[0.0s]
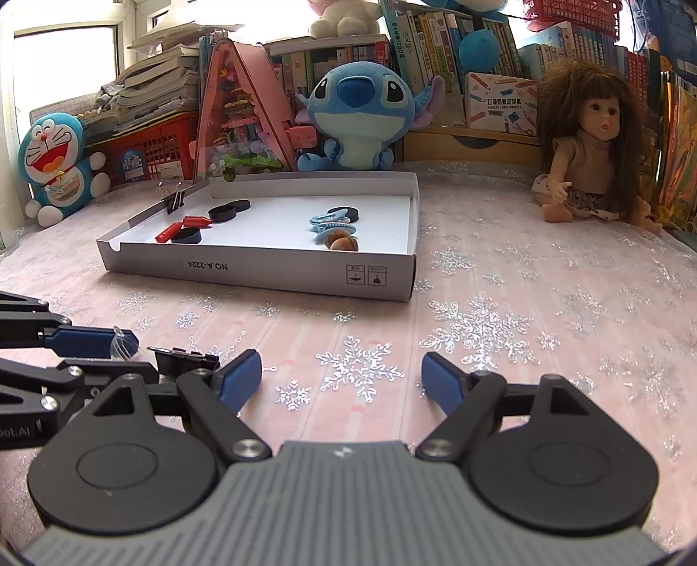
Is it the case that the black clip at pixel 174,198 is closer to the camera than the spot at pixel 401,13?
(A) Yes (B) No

A

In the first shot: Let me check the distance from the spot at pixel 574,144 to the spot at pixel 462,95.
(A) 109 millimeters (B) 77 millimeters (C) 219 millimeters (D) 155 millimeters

C

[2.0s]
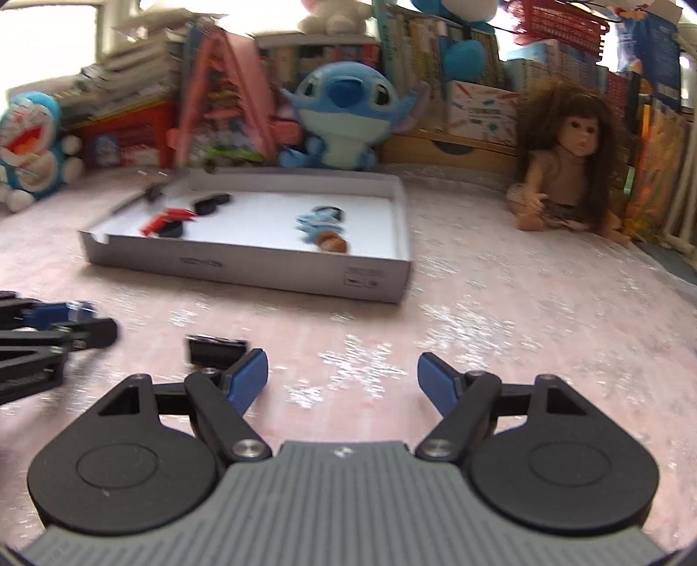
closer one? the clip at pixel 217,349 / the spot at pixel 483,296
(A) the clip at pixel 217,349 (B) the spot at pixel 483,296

A

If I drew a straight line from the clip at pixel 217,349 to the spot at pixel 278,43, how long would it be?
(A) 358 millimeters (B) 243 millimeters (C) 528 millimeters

C

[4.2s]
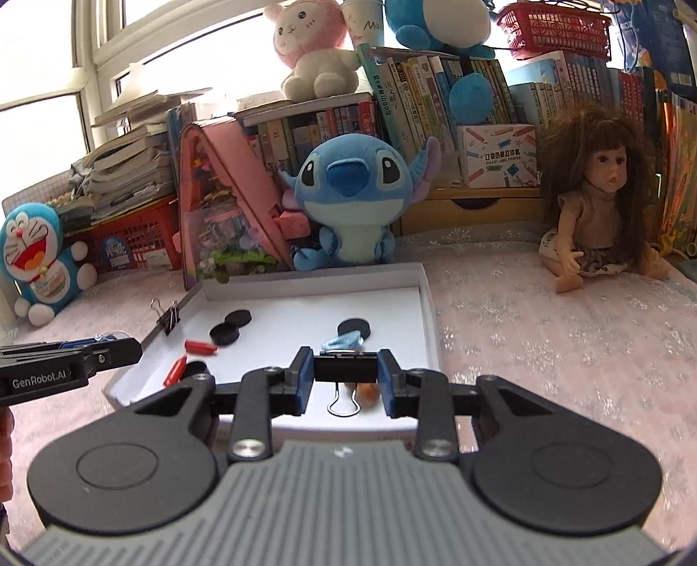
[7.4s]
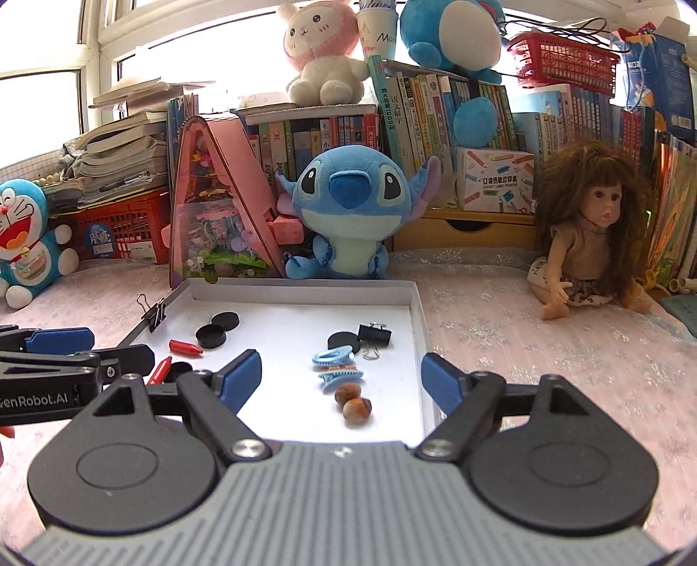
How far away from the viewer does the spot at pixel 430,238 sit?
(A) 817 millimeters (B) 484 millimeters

B

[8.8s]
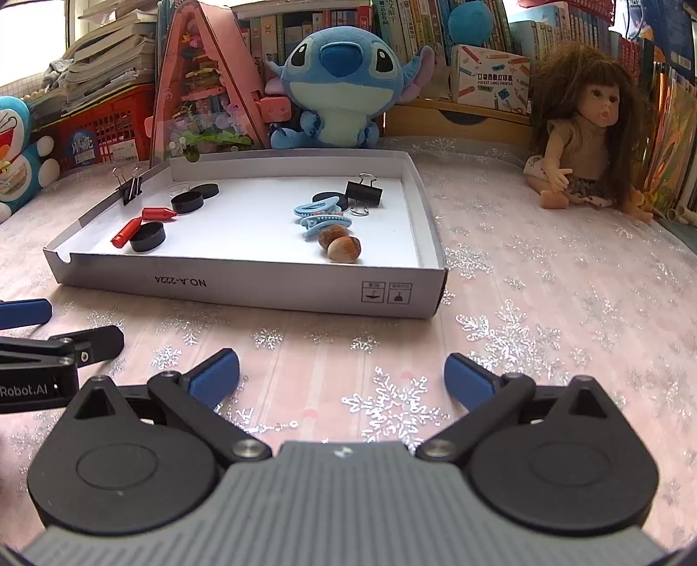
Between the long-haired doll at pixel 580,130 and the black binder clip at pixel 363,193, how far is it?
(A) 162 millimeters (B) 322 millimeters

B

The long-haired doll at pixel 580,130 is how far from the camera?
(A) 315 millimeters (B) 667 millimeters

A

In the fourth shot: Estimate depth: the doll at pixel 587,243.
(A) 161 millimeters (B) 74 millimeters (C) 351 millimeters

C

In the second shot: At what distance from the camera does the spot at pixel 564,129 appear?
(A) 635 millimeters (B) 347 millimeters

B

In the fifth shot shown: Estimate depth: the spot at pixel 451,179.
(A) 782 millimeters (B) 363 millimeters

B

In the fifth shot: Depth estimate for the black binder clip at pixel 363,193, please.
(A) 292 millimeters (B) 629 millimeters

A

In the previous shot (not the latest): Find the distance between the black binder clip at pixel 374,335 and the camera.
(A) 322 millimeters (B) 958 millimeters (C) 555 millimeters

A

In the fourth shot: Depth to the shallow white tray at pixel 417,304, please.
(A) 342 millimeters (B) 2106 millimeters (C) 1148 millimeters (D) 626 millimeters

A

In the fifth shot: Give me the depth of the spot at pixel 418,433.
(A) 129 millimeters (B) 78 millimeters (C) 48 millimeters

A

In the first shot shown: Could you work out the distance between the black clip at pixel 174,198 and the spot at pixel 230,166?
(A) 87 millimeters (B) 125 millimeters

B

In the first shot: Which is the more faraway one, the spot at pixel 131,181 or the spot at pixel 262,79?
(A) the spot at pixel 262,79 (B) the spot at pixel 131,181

B

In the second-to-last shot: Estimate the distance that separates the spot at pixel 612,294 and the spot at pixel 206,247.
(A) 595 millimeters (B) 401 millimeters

A

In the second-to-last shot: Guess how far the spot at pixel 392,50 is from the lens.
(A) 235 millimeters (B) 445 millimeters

B

